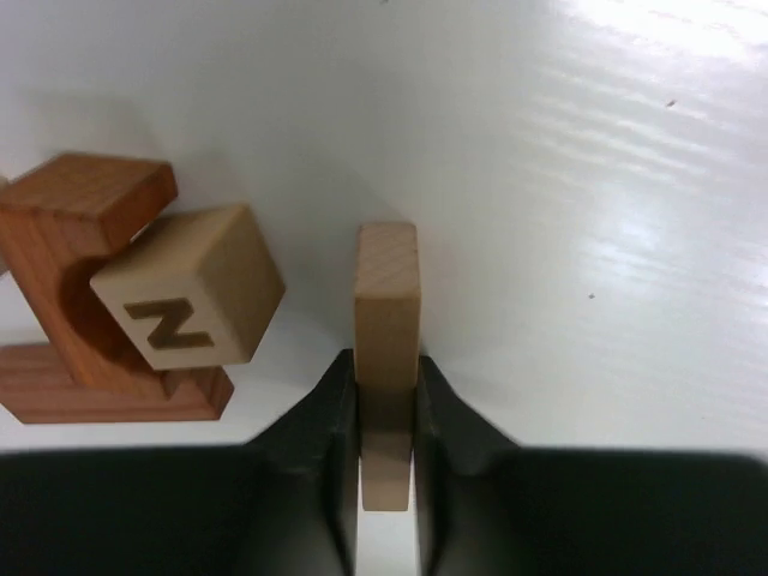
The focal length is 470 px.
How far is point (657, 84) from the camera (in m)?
0.092
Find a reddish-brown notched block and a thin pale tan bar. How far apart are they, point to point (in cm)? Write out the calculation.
Reddish-brown notched block: pixel (72, 234), depth ≈ 10.0 cm
Thin pale tan bar: pixel (387, 300), depth ≈ 10.0 cm
Difference in the image plane ≈ 6.9 cm
Depth difference = 10.0 - 10.0 = 0.0 cm
Distance = sqrt(difference in the image plane^2 + depth difference^2) = sqrt(6.9^2 + 0.0^2) = 6.9 cm
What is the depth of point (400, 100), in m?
0.101
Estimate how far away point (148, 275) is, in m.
0.103
